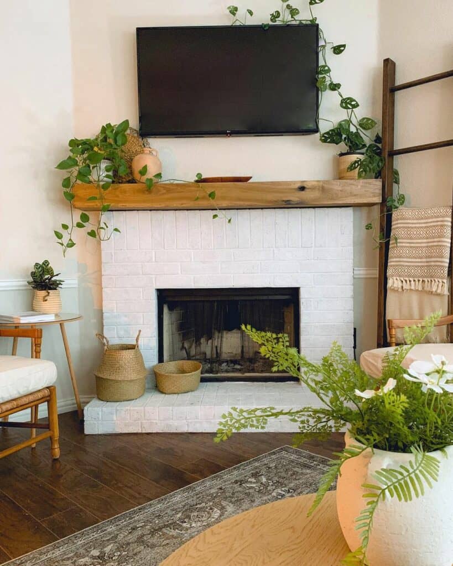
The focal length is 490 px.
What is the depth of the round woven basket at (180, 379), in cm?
282.8
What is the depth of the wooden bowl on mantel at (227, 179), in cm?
276.2
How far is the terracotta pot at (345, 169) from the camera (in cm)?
280.9
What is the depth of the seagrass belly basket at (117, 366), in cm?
270.5
